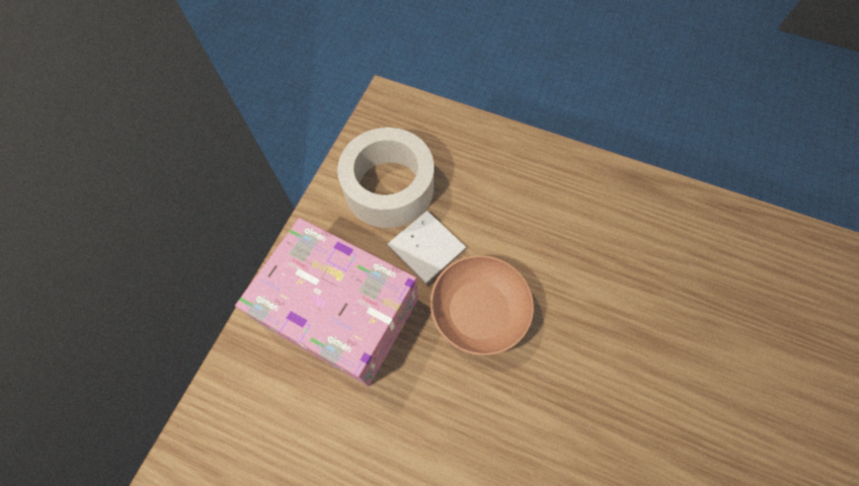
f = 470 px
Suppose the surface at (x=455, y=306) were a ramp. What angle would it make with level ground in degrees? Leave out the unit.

2

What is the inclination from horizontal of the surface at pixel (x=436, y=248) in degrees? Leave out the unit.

0

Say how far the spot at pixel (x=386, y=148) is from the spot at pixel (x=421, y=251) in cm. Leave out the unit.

14

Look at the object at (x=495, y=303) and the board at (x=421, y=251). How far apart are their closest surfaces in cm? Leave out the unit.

2

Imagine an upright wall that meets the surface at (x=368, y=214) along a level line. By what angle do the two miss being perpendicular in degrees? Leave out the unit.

90

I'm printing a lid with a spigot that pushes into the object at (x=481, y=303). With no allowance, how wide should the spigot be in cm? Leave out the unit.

11

